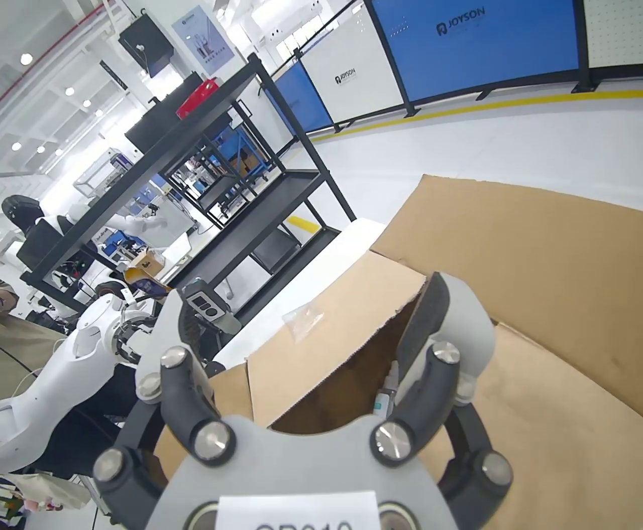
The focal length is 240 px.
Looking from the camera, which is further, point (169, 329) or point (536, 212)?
point (536, 212)

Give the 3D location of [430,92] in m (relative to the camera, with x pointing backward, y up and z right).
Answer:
(-2.092, 1.585, 1.089)

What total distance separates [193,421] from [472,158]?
1.948 meters

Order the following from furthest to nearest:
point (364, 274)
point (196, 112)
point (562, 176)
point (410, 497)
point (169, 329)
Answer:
point (562, 176) → point (196, 112) → point (364, 274) → point (169, 329) → point (410, 497)

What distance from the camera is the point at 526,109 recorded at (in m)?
1.524

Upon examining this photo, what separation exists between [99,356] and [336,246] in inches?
21.15

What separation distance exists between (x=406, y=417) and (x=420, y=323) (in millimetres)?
35

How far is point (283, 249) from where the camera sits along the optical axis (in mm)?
1663

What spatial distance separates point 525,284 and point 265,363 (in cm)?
27.4

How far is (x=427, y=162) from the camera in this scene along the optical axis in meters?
1.748

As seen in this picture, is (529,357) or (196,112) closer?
(529,357)

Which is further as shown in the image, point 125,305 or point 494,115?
point 494,115

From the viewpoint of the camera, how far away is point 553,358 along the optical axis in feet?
0.481

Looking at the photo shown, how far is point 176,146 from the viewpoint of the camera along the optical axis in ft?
2.063

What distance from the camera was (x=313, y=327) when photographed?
28.4cm

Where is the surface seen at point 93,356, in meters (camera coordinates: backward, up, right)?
(-0.377, -0.146, -0.351)

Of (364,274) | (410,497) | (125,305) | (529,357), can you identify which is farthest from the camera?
(125,305)

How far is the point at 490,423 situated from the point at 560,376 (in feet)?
0.174

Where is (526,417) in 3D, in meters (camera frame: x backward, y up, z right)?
(-0.135, -0.091, 0.129)

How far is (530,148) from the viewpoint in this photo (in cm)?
128.1

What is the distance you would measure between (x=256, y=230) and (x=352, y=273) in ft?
1.716

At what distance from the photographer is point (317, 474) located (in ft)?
0.167

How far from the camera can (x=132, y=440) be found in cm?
6.6
